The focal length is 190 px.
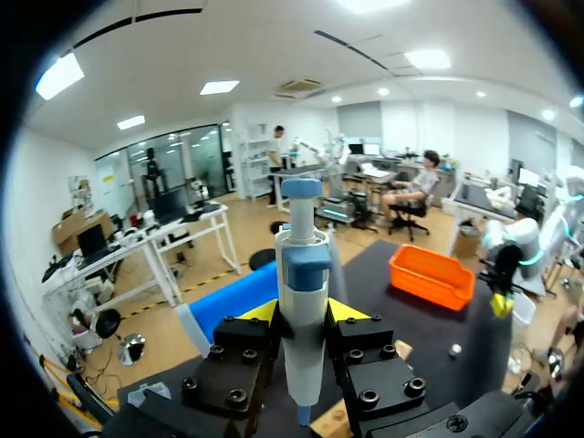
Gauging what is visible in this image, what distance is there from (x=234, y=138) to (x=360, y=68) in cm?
331.8

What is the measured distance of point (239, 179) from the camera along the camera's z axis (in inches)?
182.09

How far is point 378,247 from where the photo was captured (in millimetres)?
793

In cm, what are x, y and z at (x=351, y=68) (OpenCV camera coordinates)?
(87.3, -279.1, 244.9)

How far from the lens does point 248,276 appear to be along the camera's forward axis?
0.28 metres

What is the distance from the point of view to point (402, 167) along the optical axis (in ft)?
11.55

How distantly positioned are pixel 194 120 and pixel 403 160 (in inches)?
220.46

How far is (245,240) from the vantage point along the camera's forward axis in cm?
268.4

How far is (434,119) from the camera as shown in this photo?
346.7 centimetres

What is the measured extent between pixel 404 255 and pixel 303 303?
0.66 metres

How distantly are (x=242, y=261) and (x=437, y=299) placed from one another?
208.8 cm

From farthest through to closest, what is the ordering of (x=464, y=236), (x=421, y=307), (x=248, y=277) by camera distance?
1. (x=464, y=236)
2. (x=421, y=307)
3. (x=248, y=277)

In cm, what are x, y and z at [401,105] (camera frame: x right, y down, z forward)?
(272.5, -338.3, 402.1)

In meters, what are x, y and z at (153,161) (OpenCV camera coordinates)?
(-2.141, -0.963, 2.079)

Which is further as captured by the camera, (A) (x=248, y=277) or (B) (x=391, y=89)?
(B) (x=391, y=89)

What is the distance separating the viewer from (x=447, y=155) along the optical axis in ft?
10.00

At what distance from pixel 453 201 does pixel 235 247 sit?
259.5 centimetres

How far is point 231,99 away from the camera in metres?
3.48

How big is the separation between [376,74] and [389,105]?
6.773 ft

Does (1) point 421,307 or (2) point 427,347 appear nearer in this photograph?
(2) point 427,347

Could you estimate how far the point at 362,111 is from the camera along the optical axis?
501.5cm

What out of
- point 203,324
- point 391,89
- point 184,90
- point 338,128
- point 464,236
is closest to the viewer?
point 203,324

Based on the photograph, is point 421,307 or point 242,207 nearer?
point 421,307
